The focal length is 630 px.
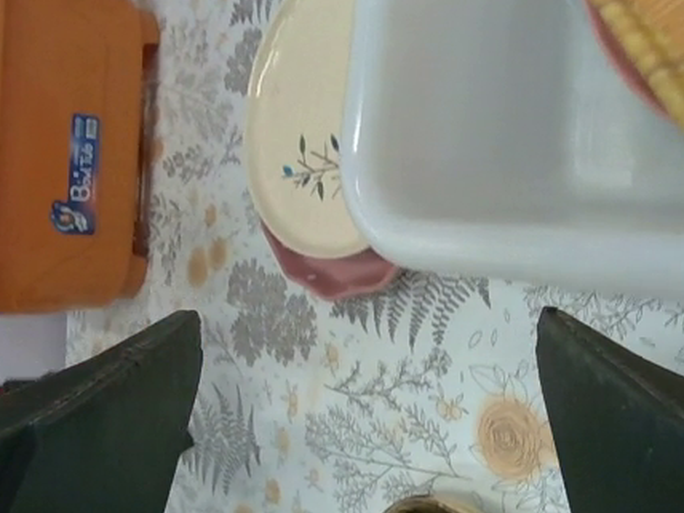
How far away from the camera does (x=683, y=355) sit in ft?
0.890

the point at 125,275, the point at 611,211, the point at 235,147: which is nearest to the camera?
the point at 611,211

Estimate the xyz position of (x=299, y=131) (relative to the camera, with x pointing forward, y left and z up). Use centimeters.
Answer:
(43.4, 2.9, 8.6)

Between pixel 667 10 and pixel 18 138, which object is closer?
pixel 667 10

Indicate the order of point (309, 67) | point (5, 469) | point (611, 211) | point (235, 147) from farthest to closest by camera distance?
point (235, 147) → point (309, 67) → point (611, 211) → point (5, 469)

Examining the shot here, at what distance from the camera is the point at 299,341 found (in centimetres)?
48.5

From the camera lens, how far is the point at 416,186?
0.818 ft

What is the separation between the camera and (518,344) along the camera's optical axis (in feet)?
1.106

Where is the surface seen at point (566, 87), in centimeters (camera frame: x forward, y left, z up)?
(31.2, -11.5, 8.6)

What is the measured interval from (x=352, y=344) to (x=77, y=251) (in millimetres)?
340

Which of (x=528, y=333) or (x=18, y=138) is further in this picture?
(x=18, y=138)

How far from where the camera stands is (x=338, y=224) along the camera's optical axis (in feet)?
1.299

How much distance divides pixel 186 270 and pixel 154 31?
0.276m

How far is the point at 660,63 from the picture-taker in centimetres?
21.0

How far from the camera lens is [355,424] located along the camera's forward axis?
0.434 m

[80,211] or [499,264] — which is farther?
[80,211]

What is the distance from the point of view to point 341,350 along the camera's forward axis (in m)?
0.447

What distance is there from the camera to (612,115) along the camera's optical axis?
297mm

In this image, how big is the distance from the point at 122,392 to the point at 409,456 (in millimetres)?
319

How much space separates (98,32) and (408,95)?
509 mm

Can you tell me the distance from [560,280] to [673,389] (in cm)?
9.3

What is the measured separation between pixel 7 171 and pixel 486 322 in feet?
1.523

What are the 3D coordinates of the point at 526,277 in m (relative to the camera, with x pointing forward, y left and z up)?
(0.193, -0.057, -0.006)
